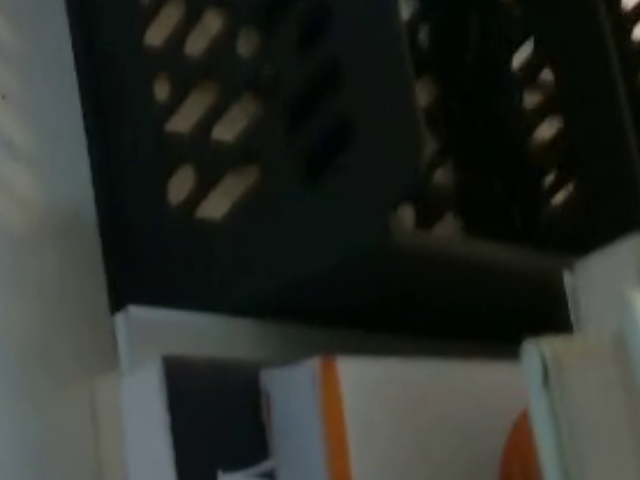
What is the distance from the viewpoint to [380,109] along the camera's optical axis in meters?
0.308

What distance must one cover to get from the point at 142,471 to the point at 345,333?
0.310ft

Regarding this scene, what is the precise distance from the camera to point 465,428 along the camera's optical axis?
31.4cm

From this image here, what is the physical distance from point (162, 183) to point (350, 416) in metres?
0.098

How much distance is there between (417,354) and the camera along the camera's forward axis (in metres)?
0.374

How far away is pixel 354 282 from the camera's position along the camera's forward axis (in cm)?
32.3

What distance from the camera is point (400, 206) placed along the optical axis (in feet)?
0.996

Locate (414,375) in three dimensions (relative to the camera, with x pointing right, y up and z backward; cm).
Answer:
(2.1, -3.0, -30.6)

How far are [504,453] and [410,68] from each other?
0.089 m

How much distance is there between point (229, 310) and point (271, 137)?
42mm

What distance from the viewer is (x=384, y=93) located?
1.008 ft

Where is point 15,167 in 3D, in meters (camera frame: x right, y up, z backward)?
(-0.079, 0.019, -0.358)

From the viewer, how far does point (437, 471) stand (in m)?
0.301

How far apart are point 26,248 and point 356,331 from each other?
0.087 m

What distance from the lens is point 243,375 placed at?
29.1 centimetres

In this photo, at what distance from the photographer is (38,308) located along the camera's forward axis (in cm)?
34.7

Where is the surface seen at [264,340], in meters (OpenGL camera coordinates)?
(-0.013, -0.024, -0.331)
